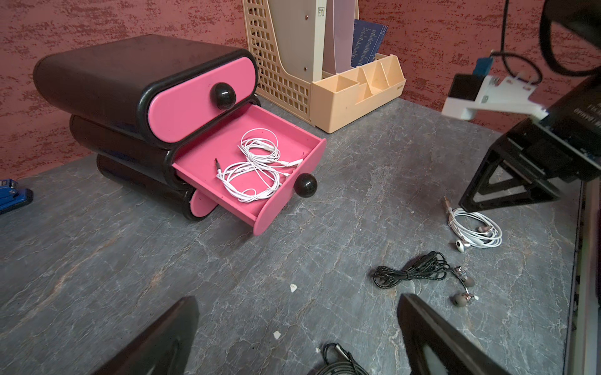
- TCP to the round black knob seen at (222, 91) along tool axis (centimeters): 21.0
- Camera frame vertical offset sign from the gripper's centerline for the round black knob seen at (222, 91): up
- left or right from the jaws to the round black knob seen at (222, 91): left
